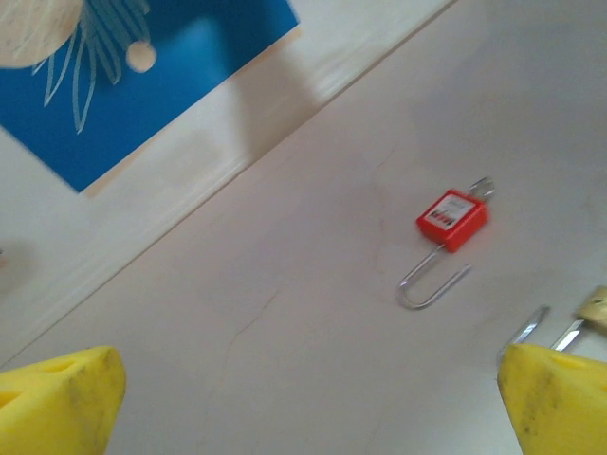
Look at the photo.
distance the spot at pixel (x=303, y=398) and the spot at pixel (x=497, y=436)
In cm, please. 13.2 cm
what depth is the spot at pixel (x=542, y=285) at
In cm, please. 25.2 cm
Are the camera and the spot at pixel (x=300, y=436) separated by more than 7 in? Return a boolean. true
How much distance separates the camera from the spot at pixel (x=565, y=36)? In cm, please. 43.4 cm
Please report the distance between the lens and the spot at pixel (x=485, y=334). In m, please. 0.249 m
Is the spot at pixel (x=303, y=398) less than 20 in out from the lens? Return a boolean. true
